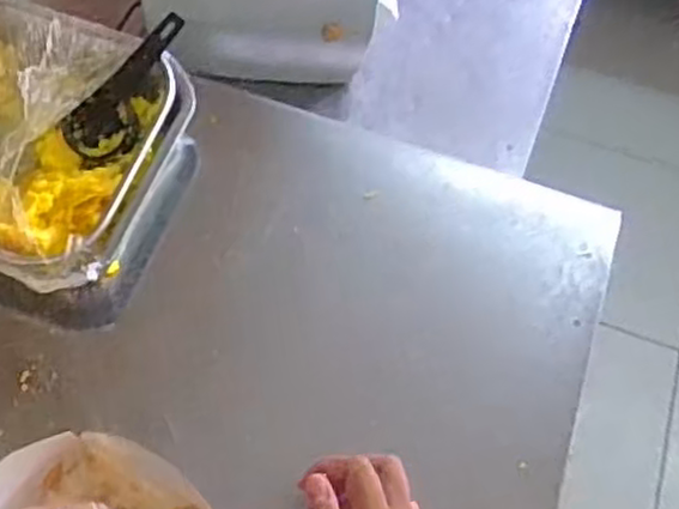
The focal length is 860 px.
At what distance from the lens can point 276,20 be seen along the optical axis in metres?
0.81

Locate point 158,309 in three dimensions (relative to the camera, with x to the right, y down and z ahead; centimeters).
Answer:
(-14.7, 4.5, 68.2)

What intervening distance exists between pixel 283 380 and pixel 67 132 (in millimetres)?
265

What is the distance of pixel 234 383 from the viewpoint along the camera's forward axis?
2.168ft

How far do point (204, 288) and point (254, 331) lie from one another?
0.05 m

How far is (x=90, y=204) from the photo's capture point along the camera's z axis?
0.61 m

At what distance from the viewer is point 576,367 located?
0.66 m

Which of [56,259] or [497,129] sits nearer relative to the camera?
[56,259]

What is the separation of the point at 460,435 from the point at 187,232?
263 mm

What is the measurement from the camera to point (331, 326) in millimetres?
664

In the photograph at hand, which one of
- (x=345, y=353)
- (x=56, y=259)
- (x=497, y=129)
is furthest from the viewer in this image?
(x=497, y=129)

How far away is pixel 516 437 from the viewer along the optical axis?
0.62 m

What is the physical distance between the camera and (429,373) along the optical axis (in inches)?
25.06

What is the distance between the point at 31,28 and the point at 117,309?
239 millimetres

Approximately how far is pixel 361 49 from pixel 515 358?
347 mm

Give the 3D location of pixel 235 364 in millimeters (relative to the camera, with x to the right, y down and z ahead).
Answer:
(-82, 86, 663)

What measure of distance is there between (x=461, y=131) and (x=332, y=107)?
13.1 centimetres

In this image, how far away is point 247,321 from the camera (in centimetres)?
66.6

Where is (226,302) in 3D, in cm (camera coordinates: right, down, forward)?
(-9.0, 3.8, 67.1)

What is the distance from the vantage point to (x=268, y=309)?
669 millimetres

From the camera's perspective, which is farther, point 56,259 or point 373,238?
point 373,238

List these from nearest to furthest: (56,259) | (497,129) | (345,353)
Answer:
(56,259)
(345,353)
(497,129)
